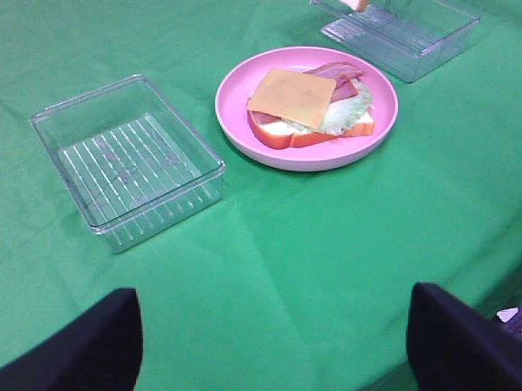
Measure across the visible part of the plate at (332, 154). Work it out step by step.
Actual size ≈ 20.7 cm
Opposite edges: (215, 108), (397, 108)
Size in the image = 397 − 215 = 182 px
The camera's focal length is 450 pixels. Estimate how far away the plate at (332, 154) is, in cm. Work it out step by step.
Distance = focal length × actual size ÷ size in the image = 450 × 20.7 ÷ 182 = 51.2 cm
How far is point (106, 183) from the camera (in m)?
0.484
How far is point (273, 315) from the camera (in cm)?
38.3
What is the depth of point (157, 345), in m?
0.368
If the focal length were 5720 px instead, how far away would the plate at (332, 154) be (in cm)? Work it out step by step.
Distance = focal length × actual size ÷ size in the image = 5720 × 20.7 ÷ 182 = 650.6 cm
